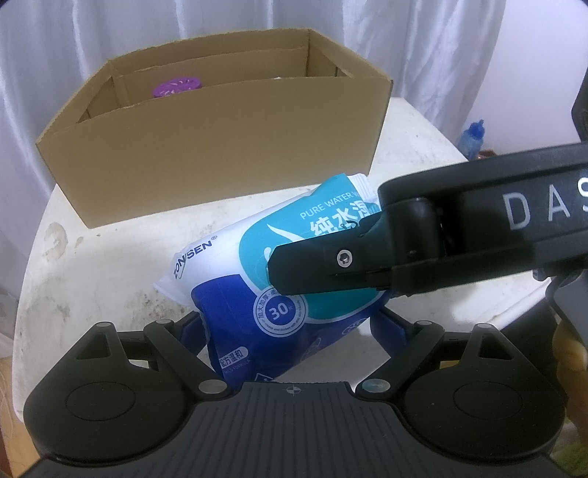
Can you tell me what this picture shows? A black gripper is at a blue and white plastic packet on a worn white table, with an open cardboard box behind it and pale curtains in the background.
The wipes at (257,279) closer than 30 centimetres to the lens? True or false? true
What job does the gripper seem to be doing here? Picking up a packet, perhaps to box it
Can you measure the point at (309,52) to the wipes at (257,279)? 30.7 centimetres
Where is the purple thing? Inside the cardboard box
